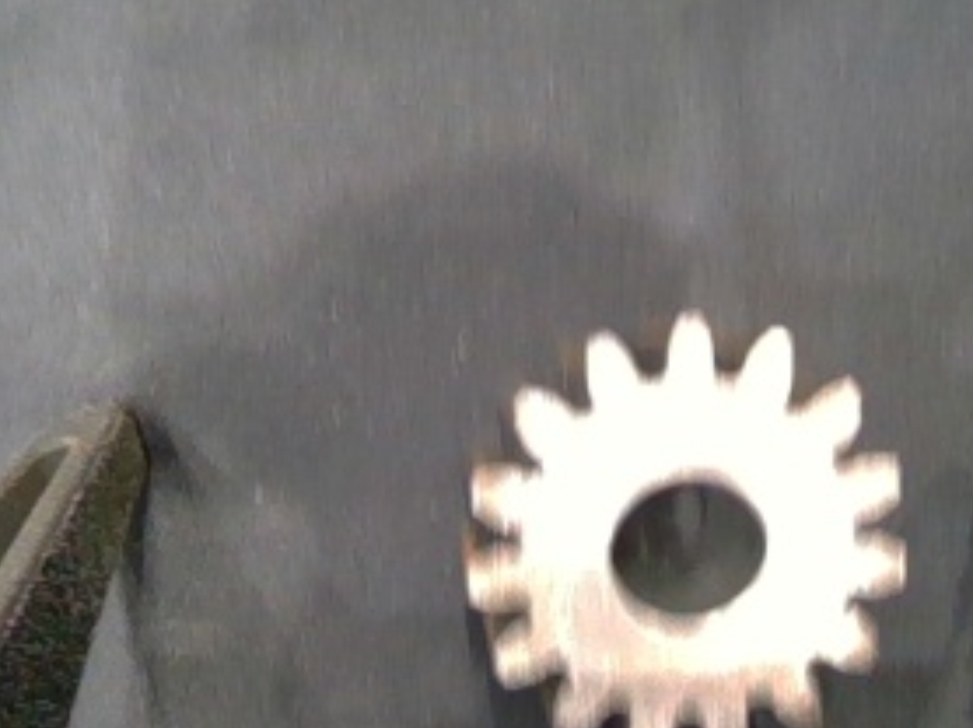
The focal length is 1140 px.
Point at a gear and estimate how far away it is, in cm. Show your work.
Location: (670, 670)
Edge pixels: (670, 342), (695, 723)
Apparent size = √((695 - 670)² + (723 - 342)²) = 382 px
Actual size ≈ 4.3 cm
Distance = focal length × actual size / apparent size = 1140 × 4.3 / 382 = 12.8 cm
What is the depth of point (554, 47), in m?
0.12
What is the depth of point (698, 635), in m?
0.13
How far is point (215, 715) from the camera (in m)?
0.14
